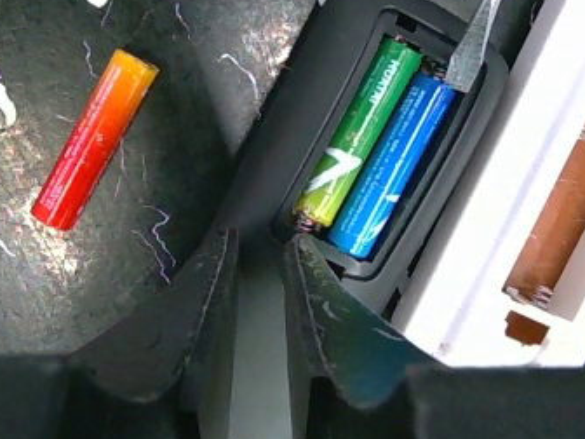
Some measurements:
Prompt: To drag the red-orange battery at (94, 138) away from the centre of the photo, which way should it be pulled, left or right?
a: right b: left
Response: b

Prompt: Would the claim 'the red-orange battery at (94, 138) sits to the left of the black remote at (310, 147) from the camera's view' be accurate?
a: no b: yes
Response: b

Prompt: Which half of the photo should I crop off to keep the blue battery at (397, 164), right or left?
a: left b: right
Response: a

